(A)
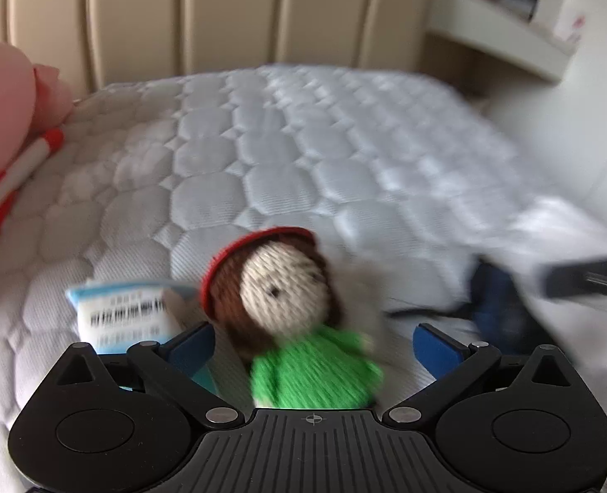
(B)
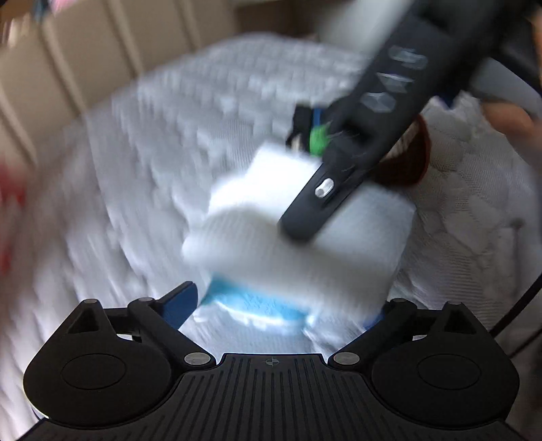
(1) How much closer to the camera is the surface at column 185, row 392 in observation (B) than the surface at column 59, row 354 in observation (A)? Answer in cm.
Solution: 11.6
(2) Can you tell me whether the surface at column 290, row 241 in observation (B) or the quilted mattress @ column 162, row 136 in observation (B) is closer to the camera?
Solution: surface at column 290, row 241 in observation (B)
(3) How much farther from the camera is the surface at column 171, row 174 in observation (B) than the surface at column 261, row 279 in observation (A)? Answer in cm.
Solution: 11.9
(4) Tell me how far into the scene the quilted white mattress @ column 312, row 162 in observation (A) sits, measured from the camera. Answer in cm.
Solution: 32.7
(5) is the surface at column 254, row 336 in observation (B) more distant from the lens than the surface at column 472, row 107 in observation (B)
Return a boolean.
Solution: False
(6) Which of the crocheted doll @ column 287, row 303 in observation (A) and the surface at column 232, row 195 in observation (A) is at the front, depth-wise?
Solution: crocheted doll @ column 287, row 303 in observation (A)
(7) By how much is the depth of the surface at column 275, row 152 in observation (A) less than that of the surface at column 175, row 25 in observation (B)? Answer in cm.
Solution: 17.0
